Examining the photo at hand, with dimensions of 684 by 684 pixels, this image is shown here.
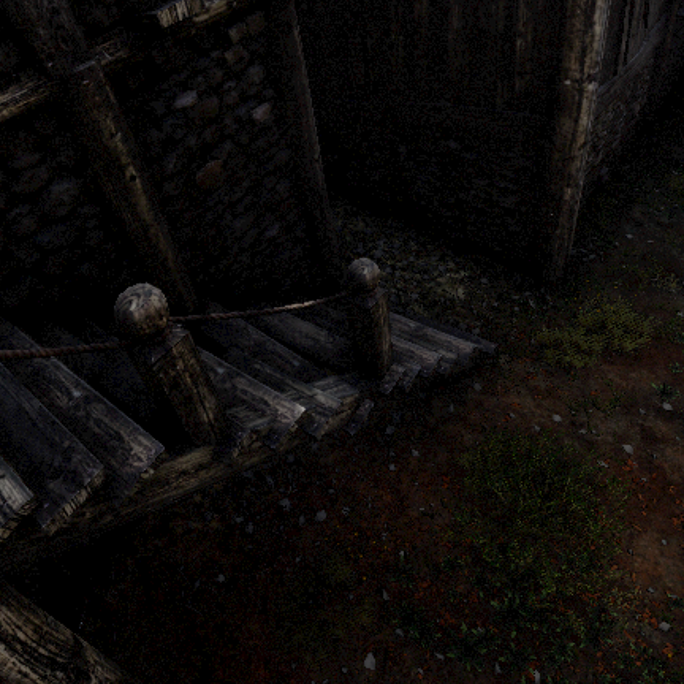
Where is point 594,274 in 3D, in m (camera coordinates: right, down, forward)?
(4.00, -1.15, 8.70)

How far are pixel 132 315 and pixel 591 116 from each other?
22.2ft

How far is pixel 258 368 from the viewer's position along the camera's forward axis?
468 centimetres

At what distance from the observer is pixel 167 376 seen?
2.77 meters

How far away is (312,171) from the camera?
21.0 ft

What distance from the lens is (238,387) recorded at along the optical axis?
4.06m

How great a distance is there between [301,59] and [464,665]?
21.1ft

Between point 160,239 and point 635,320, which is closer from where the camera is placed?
point 160,239

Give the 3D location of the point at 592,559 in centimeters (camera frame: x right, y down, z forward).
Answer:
(254, 221, 589)

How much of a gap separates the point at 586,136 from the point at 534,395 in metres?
3.54

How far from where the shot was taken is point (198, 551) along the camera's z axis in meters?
5.98

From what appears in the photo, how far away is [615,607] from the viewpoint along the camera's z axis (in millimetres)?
5625

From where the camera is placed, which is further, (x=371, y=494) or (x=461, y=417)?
(x=461, y=417)

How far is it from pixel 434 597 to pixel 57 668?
12.9 ft

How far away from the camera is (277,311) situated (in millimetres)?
3565

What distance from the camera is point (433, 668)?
5345 mm

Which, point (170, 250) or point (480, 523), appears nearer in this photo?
point (170, 250)

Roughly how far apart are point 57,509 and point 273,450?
158cm

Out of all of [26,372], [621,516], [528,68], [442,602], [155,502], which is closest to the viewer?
[155,502]

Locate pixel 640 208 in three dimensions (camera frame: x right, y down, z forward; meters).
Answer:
(5.33, -2.49, 9.76)

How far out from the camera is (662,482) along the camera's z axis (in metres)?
6.45

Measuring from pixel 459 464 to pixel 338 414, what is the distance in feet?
8.95

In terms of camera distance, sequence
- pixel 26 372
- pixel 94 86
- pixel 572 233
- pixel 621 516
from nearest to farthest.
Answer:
pixel 26 372 < pixel 94 86 < pixel 621 516 < pixel 572 233
